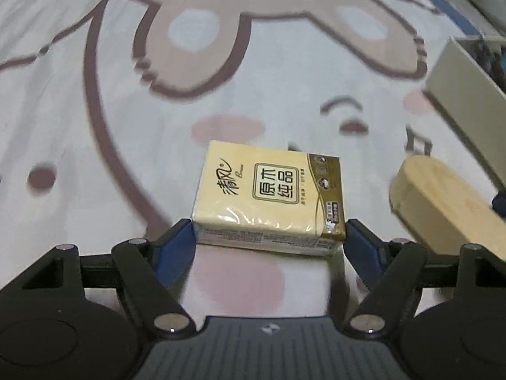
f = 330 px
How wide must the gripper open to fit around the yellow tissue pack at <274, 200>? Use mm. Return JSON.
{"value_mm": 66}
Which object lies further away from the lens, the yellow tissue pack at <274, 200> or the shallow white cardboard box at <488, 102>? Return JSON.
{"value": "shallow white cardboard box"}
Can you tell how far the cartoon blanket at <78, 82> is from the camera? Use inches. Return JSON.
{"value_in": 8.5}
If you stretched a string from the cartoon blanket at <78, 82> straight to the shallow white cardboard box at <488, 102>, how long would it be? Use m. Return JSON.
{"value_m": 0.302}
